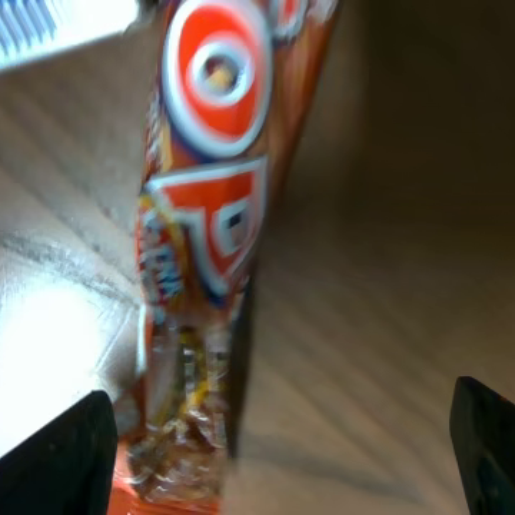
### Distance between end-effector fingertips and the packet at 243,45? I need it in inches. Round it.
3

